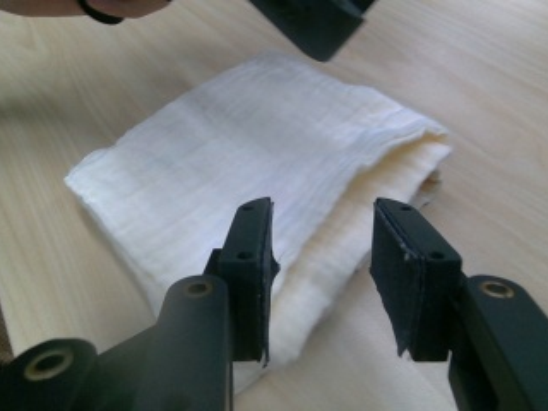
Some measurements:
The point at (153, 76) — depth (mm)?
264 millimetres.
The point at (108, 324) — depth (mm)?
164 millimetres.
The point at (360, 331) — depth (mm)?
145 millimetres.
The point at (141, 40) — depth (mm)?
294 millimetres.
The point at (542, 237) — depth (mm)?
155 millimetres.
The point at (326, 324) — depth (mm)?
149 millimetres.
